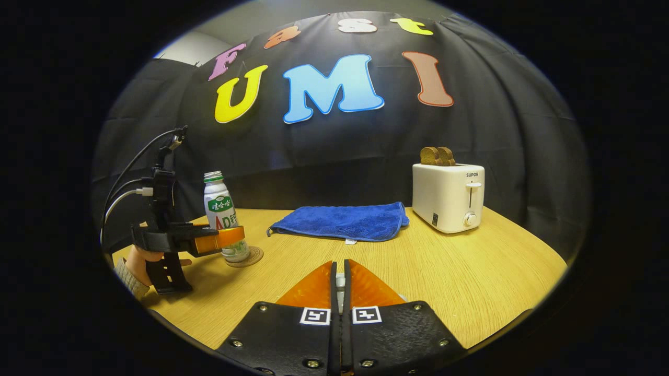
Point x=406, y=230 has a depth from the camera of 37cm.
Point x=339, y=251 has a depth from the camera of 30cm.
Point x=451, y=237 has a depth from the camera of 28cm.
